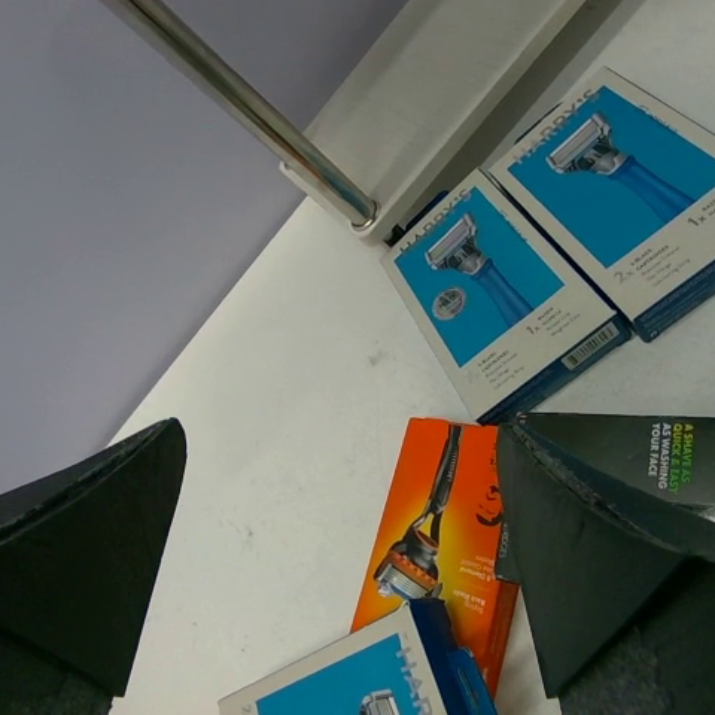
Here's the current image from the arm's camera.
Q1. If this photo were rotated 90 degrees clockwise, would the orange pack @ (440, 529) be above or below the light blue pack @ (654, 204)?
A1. above

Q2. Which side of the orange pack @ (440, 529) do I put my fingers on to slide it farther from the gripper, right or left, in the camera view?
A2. left

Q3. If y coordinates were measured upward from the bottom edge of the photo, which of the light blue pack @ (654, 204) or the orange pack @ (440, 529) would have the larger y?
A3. the light blue pack

